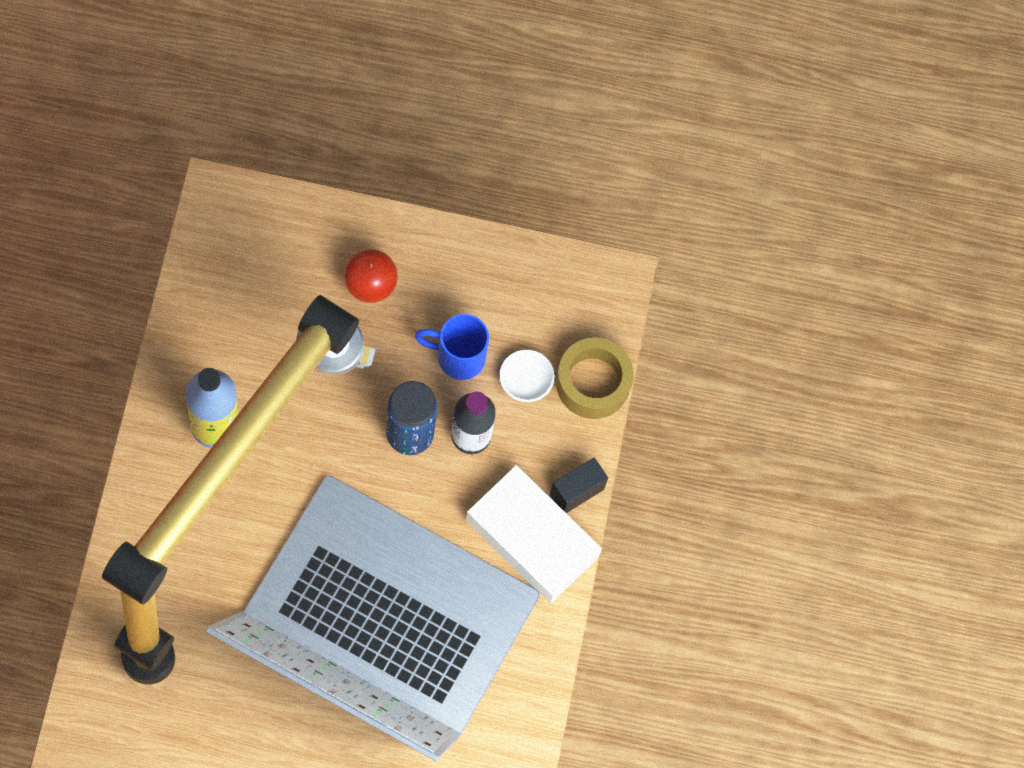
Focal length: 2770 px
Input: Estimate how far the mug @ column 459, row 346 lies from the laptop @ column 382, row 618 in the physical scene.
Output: Around 1.4 feet.
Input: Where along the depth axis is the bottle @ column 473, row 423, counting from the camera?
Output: Around 12.7 feet.
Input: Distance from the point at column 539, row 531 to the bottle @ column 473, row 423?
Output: Around 0.6 feet.
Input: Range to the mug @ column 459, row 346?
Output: Around 13.2 feet.
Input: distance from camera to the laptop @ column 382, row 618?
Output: Around 12.8 feet.
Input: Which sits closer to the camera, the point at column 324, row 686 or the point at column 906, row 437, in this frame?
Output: The point at column 324, row 686.
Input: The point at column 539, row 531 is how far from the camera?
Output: Around 12.8 feet.
